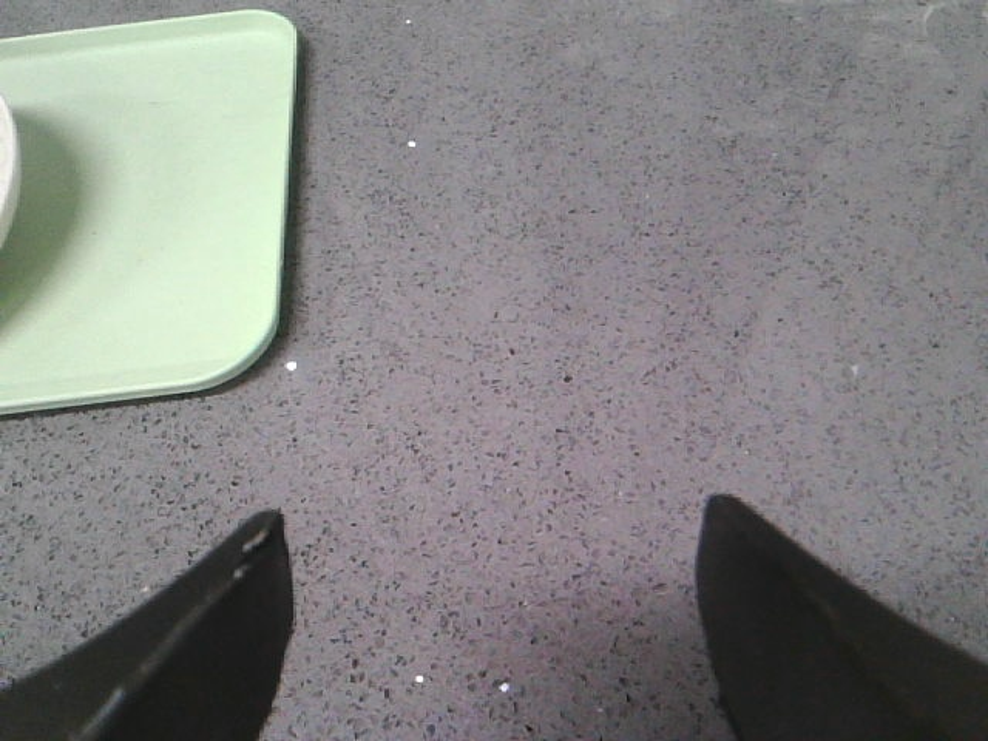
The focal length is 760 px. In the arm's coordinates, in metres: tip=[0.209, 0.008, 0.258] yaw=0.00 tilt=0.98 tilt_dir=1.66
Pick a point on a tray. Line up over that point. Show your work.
Tray: at (142, 250)
Going straight down, the gripper lands at: (570, 733)
Error right in the picture ≈ -0.190 m
Error up in the picture ≈ 0.212 m
Picture right, in the arm's axes = (cos(yaw), sin(yaw)) = (cos(0.00), sin(0.00)) = (1.000, 0.000)
Picture up, in the arm's axes = (-sin(yaw), cos(yaw)) = (0.000, 1.000)
Move = error right * picture right + error up * picture up = -0.190 * (1.000, 0.000) + 0.212 * (0.000, 1.000) = (-0.190, 0.212) m
Goal = tip + move = (0.209, 0.008) + (-0.190, 0.212) = (0.019, 0.220) m
Length of the move = sqrt((-0.190)^2 + 0.212^2) = 0.285 m
Lined up to begin with (within 0.02 m)? 0.285 >= 0.02, so no
